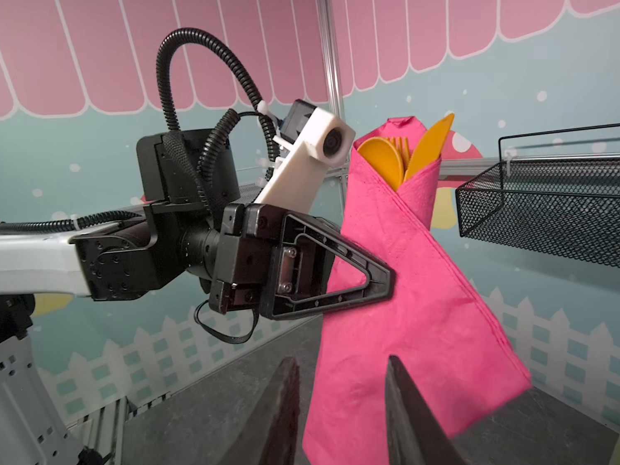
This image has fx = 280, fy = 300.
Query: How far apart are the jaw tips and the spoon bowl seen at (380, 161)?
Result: approximately 115 millimeters
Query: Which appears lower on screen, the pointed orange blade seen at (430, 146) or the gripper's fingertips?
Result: the gripper's fingertips
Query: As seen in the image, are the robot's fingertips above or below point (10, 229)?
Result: below
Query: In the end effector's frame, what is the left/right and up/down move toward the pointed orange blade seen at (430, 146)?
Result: right: 51 millimeters and up: 51 millimeters
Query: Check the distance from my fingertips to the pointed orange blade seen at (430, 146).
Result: approximately 118 millimeters
